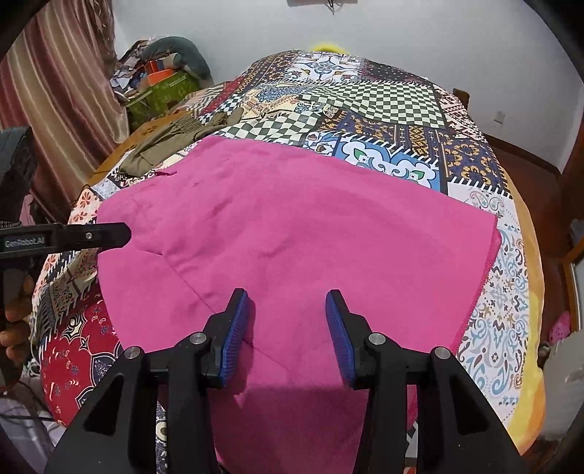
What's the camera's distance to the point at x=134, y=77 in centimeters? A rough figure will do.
109 cm

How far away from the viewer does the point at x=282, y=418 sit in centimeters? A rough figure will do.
8 cm

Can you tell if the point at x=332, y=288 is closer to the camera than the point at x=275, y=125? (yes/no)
Yes

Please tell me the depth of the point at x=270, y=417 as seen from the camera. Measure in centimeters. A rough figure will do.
8 cm

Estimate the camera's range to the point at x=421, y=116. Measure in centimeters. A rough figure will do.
30 cm

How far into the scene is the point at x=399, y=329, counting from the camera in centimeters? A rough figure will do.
10 cm

